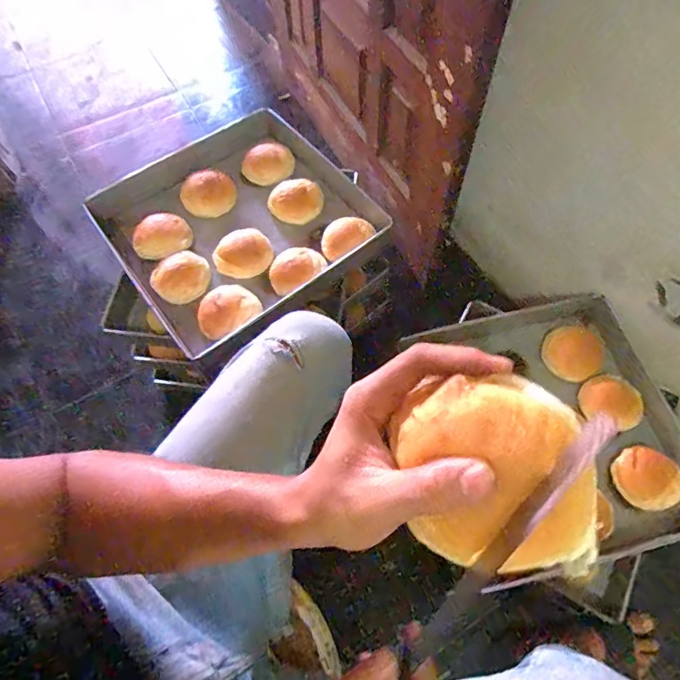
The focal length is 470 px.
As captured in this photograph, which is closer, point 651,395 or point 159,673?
point 159,673

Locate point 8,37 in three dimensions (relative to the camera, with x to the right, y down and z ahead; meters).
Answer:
(-1.291, -1.180, 1.802)

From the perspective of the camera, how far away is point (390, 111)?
99.1 cm

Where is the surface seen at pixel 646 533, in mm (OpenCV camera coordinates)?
(489, 306, 759)

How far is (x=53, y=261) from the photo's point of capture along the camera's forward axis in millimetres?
1180

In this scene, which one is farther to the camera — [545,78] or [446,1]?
[545,78]

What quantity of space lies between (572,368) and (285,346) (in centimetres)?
58.2

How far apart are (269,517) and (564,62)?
863mm

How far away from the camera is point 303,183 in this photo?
35.26 inches

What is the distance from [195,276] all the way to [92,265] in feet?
1.695

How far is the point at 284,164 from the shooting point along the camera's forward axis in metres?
0.943

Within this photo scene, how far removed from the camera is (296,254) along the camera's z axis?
818 mm

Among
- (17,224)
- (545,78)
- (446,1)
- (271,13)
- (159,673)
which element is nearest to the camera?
(159,673)

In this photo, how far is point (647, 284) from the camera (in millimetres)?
834

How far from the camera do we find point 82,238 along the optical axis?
1192mm

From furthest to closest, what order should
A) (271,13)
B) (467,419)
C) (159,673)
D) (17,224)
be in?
1. (271,13)
2. (17,224)
3. (159,673)
4. (467,419)

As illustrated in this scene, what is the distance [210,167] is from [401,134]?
1.368 feet

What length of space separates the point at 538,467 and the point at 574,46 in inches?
32.43

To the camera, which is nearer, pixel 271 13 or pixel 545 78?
pixel 545 78

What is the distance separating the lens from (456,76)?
77.4cm

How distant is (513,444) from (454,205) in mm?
858

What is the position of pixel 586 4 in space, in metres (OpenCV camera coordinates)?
(0.391, -0.533, 0.710)

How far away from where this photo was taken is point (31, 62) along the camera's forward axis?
1.627 metres
